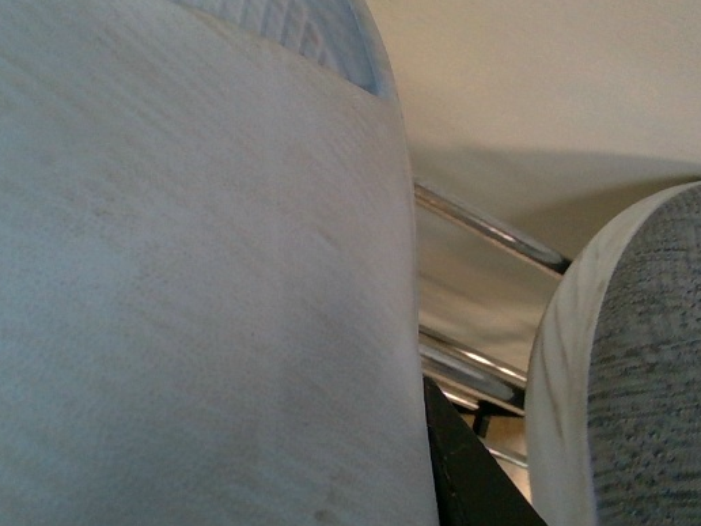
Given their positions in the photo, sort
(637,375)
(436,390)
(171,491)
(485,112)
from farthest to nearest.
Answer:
1. (485,112)
2. (637,375)
3. (436,390)
4. (171,491)

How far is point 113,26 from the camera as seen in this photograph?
0.220 feet

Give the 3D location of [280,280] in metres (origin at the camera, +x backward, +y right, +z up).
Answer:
(-0.067, -0.009, -0.002)

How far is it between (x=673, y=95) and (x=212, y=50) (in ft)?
0.598

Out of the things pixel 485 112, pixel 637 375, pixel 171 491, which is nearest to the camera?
pixel 171 491

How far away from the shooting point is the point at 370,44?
0.090 meters

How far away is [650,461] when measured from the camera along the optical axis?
152 millimetres

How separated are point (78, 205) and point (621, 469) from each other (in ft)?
0.523

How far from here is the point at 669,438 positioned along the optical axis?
15.3cm

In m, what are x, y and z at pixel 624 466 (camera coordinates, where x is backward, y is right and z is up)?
(-0.155, 0.080, -0.060)

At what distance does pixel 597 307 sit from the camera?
0.589ft

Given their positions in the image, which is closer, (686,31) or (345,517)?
(345,517)

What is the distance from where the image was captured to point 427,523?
0.227ft

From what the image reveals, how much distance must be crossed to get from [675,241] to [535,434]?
3.30 inches

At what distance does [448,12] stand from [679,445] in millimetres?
155

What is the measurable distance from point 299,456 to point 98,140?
0.043 meters

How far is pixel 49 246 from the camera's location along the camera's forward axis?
5.9 centimetres

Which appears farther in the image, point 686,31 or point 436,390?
point 686,31

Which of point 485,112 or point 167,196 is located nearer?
point 167,196

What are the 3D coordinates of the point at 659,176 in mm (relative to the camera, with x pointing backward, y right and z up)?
(-226, 131, 37)

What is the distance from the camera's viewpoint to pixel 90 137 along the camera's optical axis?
63 millimetres

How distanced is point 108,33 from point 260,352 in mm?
43

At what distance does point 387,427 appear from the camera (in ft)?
0.237
